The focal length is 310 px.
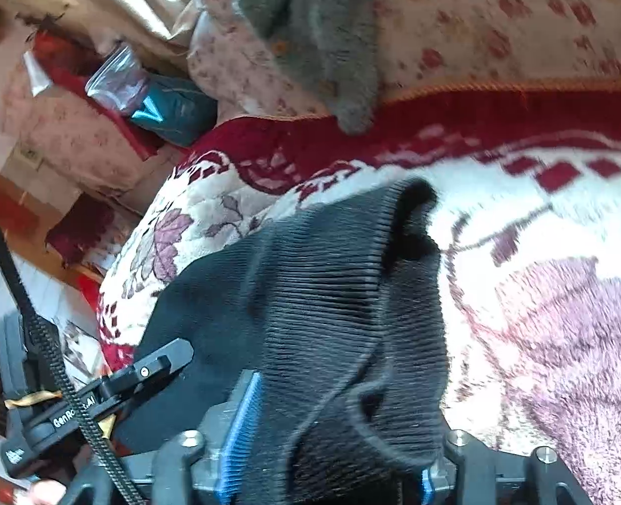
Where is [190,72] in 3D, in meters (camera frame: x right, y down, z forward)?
(-0.326, -0.507, 0.691)

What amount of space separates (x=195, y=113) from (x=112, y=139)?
0.59 meters

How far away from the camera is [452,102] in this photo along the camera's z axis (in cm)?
25.7

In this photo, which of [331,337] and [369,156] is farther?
[369,156]

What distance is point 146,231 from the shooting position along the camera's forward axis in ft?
1.67

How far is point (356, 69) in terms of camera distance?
0.31 metres

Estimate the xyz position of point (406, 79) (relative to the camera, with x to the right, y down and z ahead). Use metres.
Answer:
(0.105, -0.202, 0.299)

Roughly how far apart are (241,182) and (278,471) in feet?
1.42

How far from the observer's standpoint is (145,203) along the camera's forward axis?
1.38 meters

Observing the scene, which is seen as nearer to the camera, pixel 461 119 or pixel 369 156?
pixel 461 119

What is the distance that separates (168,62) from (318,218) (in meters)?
1.03

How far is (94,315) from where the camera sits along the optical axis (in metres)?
1.53

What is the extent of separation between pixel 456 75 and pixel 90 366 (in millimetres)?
2135

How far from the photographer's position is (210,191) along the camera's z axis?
456mm

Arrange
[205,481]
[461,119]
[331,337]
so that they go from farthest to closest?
[461,119] → [331,337] → [205,481]

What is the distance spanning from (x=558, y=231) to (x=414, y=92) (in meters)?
0.25

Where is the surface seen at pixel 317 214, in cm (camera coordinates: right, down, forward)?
(0.3, -1.4, 10.9)

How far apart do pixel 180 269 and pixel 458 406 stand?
0.41 meters

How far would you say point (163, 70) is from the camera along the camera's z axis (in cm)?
83.2

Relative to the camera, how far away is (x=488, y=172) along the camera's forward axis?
6.78 inches

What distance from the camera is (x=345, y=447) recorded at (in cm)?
6.2

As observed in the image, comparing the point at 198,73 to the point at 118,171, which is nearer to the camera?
the point at 198,73

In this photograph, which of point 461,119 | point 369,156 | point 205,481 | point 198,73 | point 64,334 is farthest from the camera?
point 64,334
